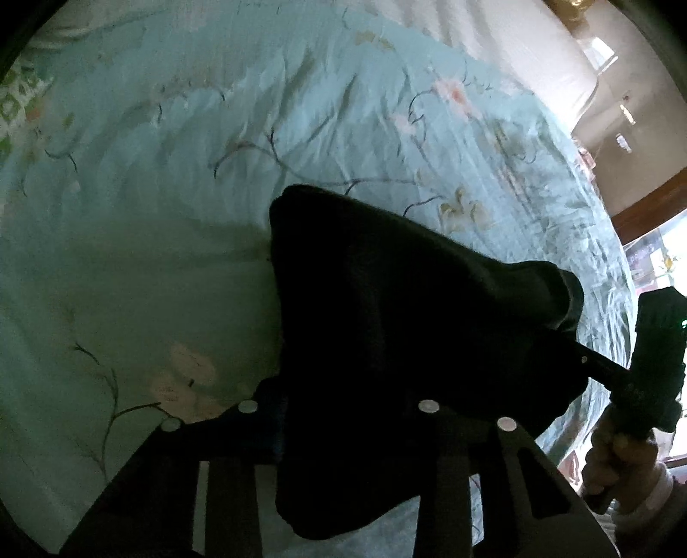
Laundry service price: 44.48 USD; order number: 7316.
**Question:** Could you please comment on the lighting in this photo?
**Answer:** Dim, with brighter light at the right.

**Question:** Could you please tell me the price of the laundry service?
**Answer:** The laundry service price is 44.48 USD.

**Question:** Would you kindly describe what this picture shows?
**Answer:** A wrist or hand-held camera looks down at a dark piece of fabric on a floral bed cover, with black gripper parts in front and a hand holding a black device at the right.

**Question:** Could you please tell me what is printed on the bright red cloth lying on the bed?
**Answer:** The dark cloth isn't red; it looks plain black.

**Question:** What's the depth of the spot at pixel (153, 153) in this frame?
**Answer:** 14.2 cm.

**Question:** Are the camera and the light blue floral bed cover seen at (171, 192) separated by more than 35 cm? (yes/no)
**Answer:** No.

